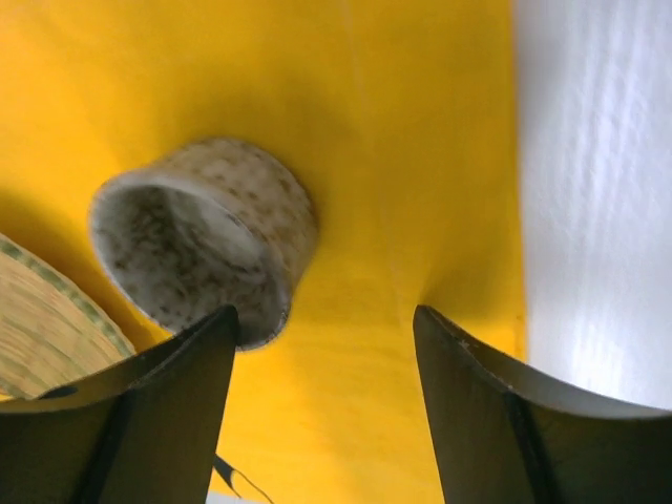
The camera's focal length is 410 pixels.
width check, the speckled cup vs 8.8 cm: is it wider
no

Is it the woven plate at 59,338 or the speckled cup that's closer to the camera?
The speckled cup is closer.

